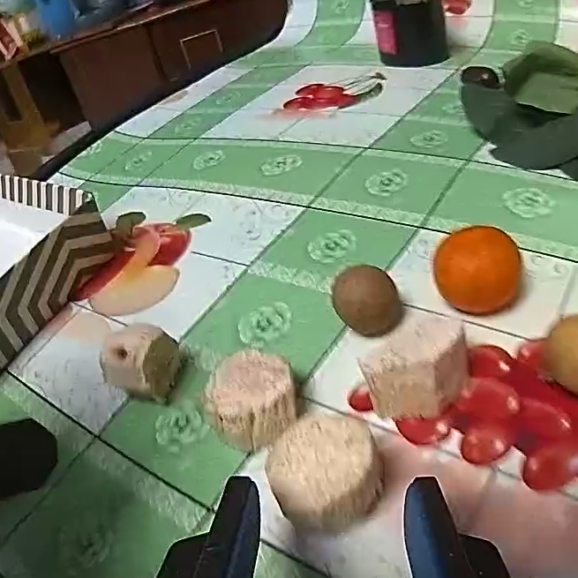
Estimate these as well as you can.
Shifting my gaze from the beige grainy round chunk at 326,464 to the red fruit at 556,464 in this shot, do my eyes move right or left? Right.
If someone at the camera is told to take the rightmost of the two, which do they pick, the red fruit at 556,464 or the beige grainy round chunk? The red fruit.
